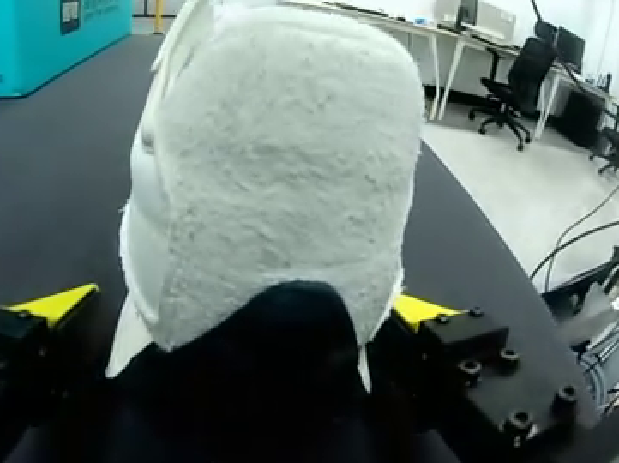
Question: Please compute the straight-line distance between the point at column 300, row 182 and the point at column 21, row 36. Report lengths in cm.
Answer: About 36.3 cm

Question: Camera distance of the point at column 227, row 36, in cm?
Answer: About 4.8 cm

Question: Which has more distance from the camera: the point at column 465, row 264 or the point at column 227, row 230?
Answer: The point at column 465, row 264

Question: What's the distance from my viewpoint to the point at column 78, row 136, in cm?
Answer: About 22.6 cm

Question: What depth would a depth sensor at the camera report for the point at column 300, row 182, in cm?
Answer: About 5.9 cm

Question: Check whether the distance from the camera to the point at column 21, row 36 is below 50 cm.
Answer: Yes

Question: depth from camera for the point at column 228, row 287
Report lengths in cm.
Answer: About 6.5 cm

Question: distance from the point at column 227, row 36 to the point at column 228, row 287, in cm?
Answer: About 4.4 cm

